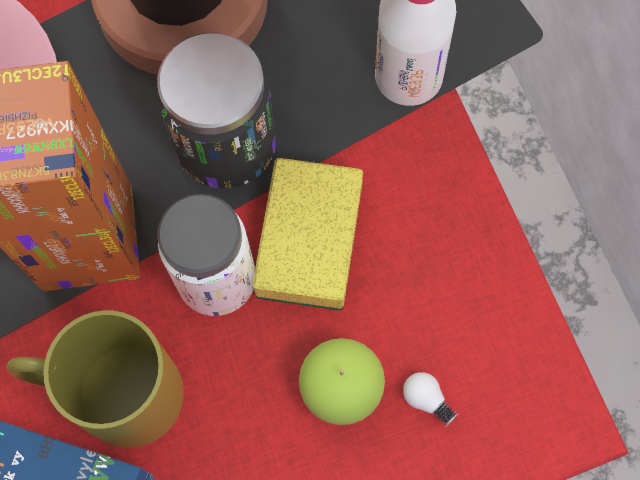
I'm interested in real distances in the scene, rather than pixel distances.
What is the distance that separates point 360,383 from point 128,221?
0.212m

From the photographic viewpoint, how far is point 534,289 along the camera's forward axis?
32.32 inches

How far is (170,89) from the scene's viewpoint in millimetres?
749

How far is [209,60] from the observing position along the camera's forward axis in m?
0.756

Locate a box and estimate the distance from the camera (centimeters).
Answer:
(61, 184), 63.3 centimeters

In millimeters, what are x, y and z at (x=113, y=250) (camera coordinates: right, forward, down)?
(-144, 756, 7)

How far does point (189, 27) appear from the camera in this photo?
854 millimetres

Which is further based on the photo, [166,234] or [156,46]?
[156,46]

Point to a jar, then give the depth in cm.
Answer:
[206,254], 71.4 cm

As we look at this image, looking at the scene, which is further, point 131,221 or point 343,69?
point 343,69

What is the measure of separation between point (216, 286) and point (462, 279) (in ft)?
0.647

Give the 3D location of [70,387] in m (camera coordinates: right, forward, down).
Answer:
(-0.176, 0.766, 0.104)

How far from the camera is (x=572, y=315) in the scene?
1.584 metres

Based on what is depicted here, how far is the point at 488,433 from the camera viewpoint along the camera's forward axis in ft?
2.586

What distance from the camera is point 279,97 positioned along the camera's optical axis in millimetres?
873

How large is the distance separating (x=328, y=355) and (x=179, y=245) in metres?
0.130

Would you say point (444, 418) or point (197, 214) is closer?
point (197, 214)

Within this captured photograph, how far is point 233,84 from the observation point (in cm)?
74.9

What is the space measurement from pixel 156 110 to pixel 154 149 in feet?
0.111
